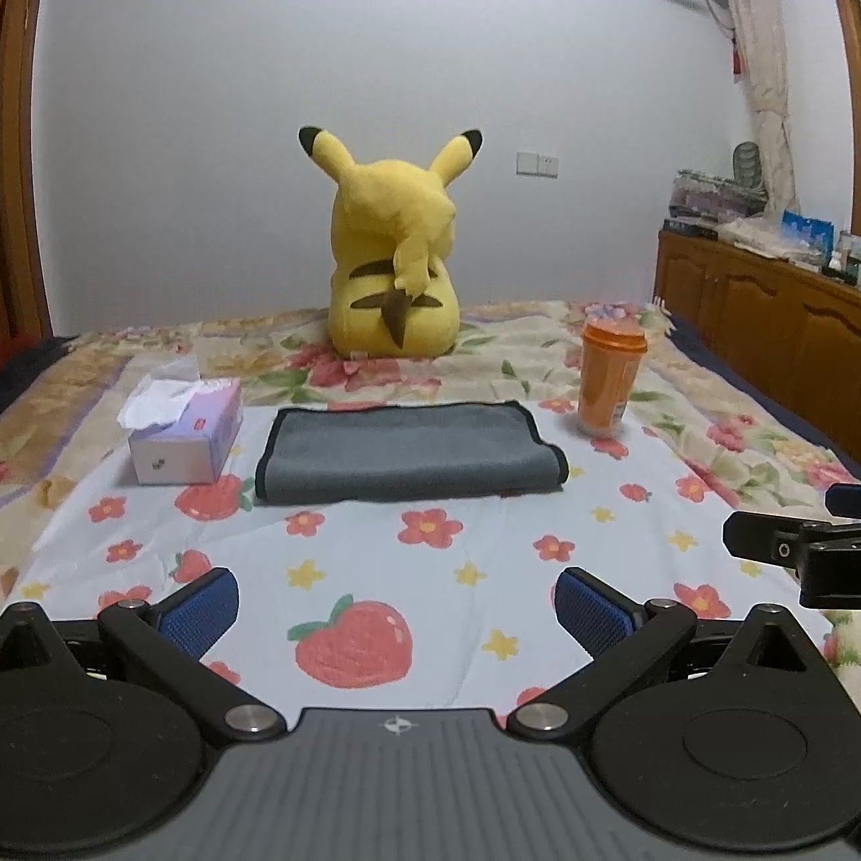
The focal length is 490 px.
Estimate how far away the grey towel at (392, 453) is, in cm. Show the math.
Actual span ≈ 29.2 cm
Edges: (262, 457), (559, 448)
Span in the image = sqrt((559 - 262)^2 + (457 - 448)^2) = 297 px
Depth = focal length * actual span / span in the image = 490 * 29.2 / 297 = 48.2 cm
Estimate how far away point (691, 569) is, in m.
0.357
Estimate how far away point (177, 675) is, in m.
0.068
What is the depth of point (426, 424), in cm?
56.3
